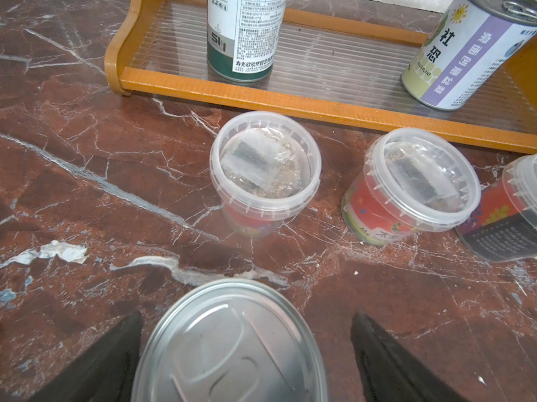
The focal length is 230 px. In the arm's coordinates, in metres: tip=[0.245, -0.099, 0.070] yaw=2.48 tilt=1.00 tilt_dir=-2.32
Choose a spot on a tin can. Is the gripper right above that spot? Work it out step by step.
Tin can: at (487, 24)
Spot straight below the gripper: (231, 331)
Gap right in the picture: about 0.205 m
Gap up in the picture: about 0.213 m
Picture right, in the arm's axes = (cos(yaw), sin(yaw)) = (cos(2.48), sin(2.48)) = (-0.789, 0.614)
Picture up, in the arm's axes = (-sin(yaw), cos(yaw)) = (-0.614, -0.789)
Move = gap right * picture right + gap up * picture up = 0.205 * (-0.789, 0.614) + 0.213 * (-0.614, -0.789) = (-0.293, -0.042) m
New position = tip + move = (0.245, -0.099) + (-0.293, -0.042) = (-0.048, -0.141) m
Length of the move = sqrt((-0.293)^2 + (-0.042)^2) = 0.296 m
Lined up (within 0.02 m)? 0.296 >= 0.02, so no
